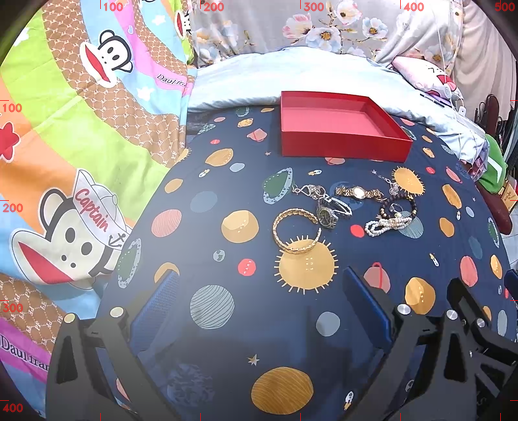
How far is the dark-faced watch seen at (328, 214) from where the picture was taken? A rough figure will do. 23 centimeters
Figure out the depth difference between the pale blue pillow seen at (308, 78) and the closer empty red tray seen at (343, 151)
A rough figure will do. 27 centimeters
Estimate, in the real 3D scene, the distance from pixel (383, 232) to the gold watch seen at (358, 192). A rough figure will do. 7 centimeters
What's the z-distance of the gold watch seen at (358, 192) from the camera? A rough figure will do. 26 centimeters
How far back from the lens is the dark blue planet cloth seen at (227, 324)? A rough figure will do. 17 centimeters
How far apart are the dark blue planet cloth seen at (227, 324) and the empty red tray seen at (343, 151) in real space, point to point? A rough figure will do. 30 centimeters
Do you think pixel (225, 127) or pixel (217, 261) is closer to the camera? Pixel (217, 261)
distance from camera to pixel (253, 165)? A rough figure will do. 32 centimeters
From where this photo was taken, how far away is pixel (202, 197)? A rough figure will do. 28 centimeters
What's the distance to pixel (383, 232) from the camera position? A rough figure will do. 22 centimeters
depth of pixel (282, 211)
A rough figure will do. 26 centimeters
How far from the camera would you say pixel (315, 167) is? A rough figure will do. 30 centimeters
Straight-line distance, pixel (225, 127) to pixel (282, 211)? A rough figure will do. 29 centimeters
